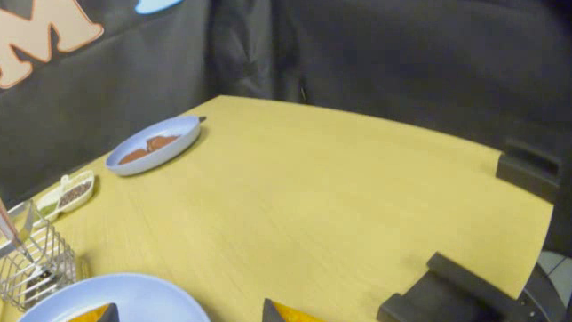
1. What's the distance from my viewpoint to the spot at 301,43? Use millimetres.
Maybe 936 millimetres.
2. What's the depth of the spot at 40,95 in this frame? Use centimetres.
It's about 61.7 centimetres away.
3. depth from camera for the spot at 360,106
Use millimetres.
I'd say 930 millimetres.
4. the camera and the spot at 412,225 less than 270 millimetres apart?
yes
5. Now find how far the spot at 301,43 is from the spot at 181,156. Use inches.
It comes to 27.7 inches.
